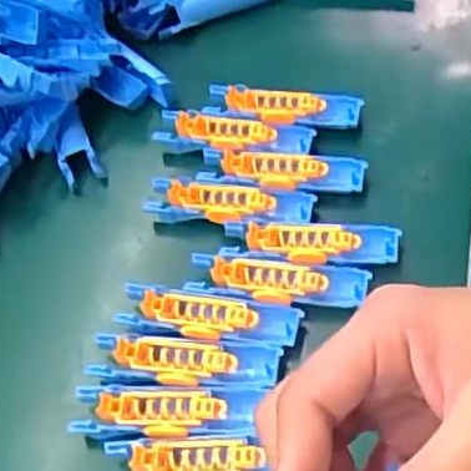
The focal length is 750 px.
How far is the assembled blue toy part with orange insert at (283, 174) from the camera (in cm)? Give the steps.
Edge pixels: (220, 167), (365, 176)
Actual span ≈ 6.8 cm
Span in pixels = √((365 - 220)² + (176 - 167)²) = 145 px
Depth = focal length · actual span / span in pixels = 750 · 6.8 / 145 = 35.2 cm
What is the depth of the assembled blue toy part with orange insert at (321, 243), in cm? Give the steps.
Edge pixels: (243, 239), (399, 245)
Actual span ≈ 6.8 cm
Span in pixels = √((399 - 243)² + (245 - 239)²) = 156 px
Depth = focal length · actual span / span in pixels = 750 · 6.8 / 156 = 32.7 cm
